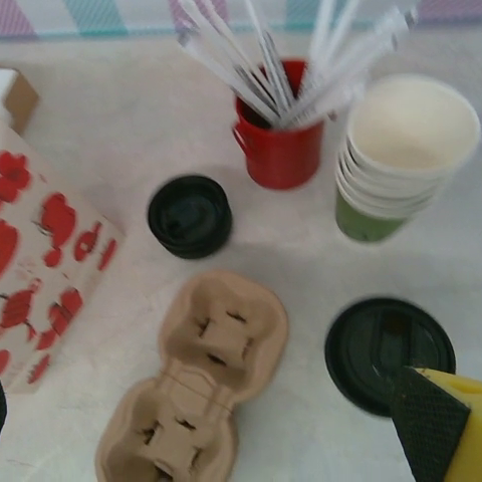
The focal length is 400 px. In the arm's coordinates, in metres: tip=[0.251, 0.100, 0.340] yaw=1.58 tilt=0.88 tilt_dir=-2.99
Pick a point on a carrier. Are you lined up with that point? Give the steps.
Carrier: pixel (206, 363)
Going straight down, the gripper lands at: (252, 407)
Gap right in the picture ≈ -0.037 m
Gap up in the picture ≈ 0.037 m
Picture right, in the arm's axes = (cos(yaw), sin(yaw)) = (cos(1.58), sin(1.58)) = (-0.009, 1.000)
Picture up, in the arm's axes = (-sin(yaw), cos(yaw)) = (-1.000, -0.009)
Move = gap right × picture right + gap up × picture up = -0.037 × (-0.009, 1.000) + 0.037 × (-1.000, -0.009) = (-0.037, -0.037) m
New position = tip + move = (0.251, 0.100) + (-0.037, -0.037) = (0.214, 0.063) m
Length of the move = √((-0.037)² + (-0.037)²) = 0.052 m
Lined up (within 0.02 m)? 0.052 ≥ 0.02, so no
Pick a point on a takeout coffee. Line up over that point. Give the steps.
Takeout coffee: pixel (389, 351)
Going straight down, the gripper lands at: (252, 407)
Gap right in the picture ≈ 0.105 m
Gap up in the picture ≈ 0.034 m
Picture right, in the arm's axes = (cos(yaw), sin(yaw)) = (cos(1.58), sin(1.58)) = (-0.009, 1.000)
Picture up, in the arm's axes = (-sin(yaw), cos(yaw)) = (-1.000, -0.009)
Move = gap right × picture right + gap up × picture up = 0.105 × (-0.009, 1.000) + 0.034 × (-1.000, -0.009) = (-0.035, 0.105) m
New position = tip + move = (0.251, 0.100) + (-0.035, 0.105) = (0.216, 0.205) m
Length of the move = √((-0.035)² + 0.105²) = 0.111 m
Lined up before moving (within 0.02 m)? 0.111 ≥ 0.02, so no
